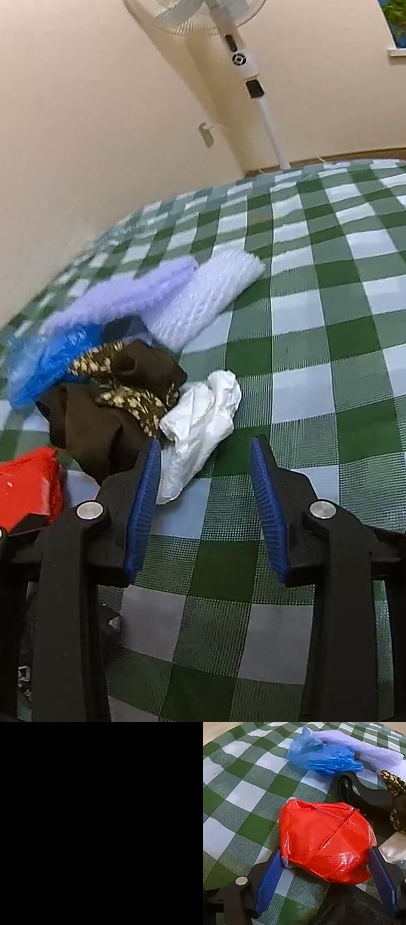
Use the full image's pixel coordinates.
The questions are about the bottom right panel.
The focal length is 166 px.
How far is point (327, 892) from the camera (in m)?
0.118
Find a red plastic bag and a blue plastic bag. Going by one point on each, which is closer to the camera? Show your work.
Red plastic bag: pixel (324, 841), depth ≈ 11.2 cm
Blue plastic bag: pixel (324, 757), depth ≈ 18.1 cm
Comparison: 11.2 < 18.1
Answer: red plastic bag
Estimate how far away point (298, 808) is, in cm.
13.0
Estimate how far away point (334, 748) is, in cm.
19.9
